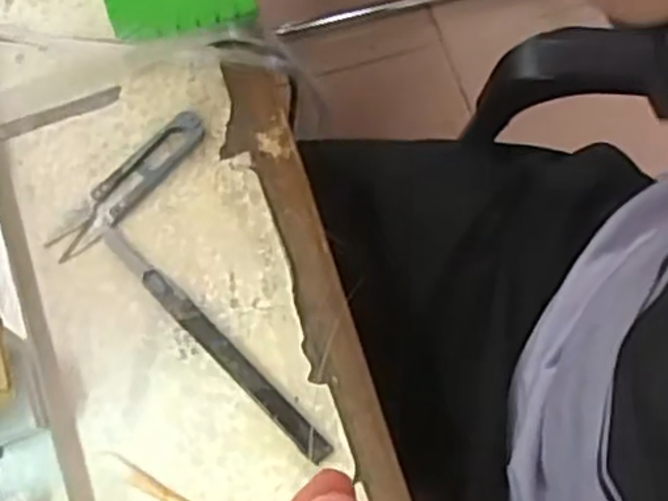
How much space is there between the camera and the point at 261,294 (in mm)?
416

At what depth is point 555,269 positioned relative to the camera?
0.526 meters

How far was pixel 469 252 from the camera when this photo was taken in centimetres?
54.2

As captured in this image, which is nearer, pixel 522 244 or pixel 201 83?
pixel 201 83

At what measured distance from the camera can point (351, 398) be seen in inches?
15.78

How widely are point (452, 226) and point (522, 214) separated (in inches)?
1.83

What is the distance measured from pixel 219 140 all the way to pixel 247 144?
0.015m

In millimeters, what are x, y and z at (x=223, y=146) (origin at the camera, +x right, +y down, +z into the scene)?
(-60, -56, 447)

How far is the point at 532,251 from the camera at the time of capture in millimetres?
535

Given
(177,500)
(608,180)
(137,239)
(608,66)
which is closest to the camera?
(177,500)

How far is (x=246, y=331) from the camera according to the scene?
0.412m

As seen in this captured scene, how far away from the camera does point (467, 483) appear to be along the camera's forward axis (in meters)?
0.482

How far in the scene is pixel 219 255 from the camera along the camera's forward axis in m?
0.425

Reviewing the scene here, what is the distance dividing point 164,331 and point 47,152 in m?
0.122

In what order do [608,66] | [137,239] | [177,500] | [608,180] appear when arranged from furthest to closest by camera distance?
[608,180] → [608,66] → [137,239] → [177,500]

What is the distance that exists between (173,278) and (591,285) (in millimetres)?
232

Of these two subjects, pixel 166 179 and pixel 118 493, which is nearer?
pixel 118 493

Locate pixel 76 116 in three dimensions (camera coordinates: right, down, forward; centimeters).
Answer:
(-14.2, -7.4, 45.5)

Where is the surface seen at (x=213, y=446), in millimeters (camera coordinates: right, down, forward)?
(-58, 94, 393)

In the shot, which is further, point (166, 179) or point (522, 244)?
point (522, 244)

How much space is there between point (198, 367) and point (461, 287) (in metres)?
0.199

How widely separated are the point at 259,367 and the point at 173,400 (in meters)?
0.044

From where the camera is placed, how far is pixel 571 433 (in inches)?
16.05
